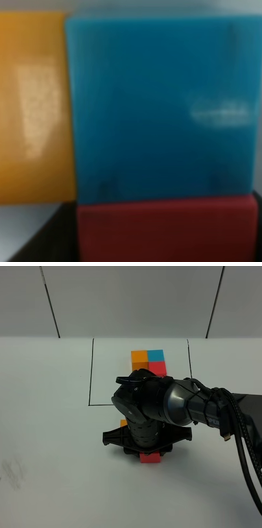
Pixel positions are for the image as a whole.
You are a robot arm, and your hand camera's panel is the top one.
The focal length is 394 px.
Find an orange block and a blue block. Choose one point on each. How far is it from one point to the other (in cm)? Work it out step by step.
Orange block: pixel (3, 107), depth ≈ 8.7 cm
Blue block: pixel (165, 102), depth ≈ 8.6 cm
Gap in the image plane ≈ 3.6 cm
Depth gap = 8.7 − 8.6 = 0.1 cm
Distance = √(gap in the image plane² + depth gap²) = √(3.6² + 0.1²) = 3.6 cm
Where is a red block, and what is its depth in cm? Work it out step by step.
Pixel: (166, 230)
Edges: (78, 228), (256, 228)
Span in pixels = 256 − 78 = 178 px
True span ≈ 4.2 cm
Depth = focal length × true span ÷ span in pixels = 394 × 4.2 ÷ 178 = 9.3 cm
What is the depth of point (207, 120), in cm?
8.8
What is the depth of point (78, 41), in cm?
8.0
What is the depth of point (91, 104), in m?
0.085
